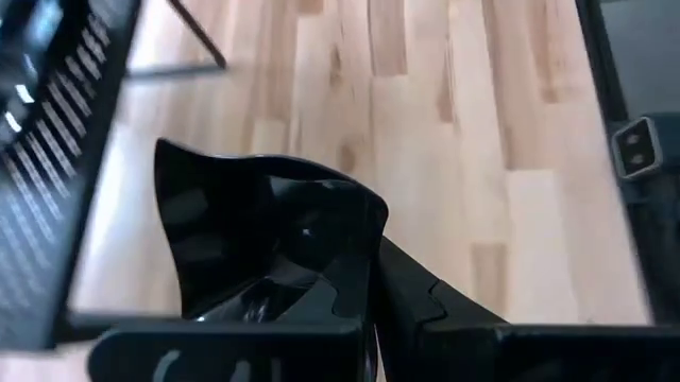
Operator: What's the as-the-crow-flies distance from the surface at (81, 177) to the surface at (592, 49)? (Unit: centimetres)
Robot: 47.3 centimetres.
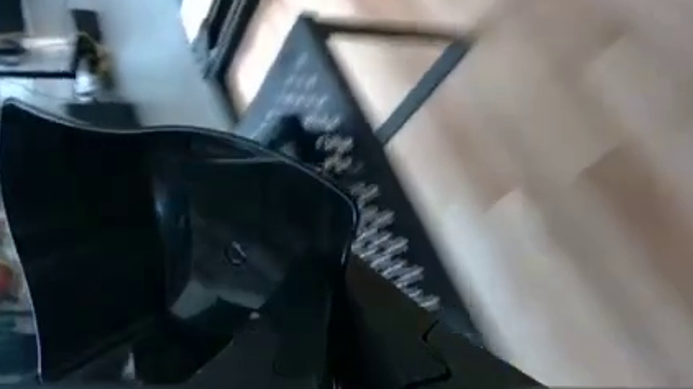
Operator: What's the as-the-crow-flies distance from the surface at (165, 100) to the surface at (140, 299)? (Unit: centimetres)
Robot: 342.7 centimetres.
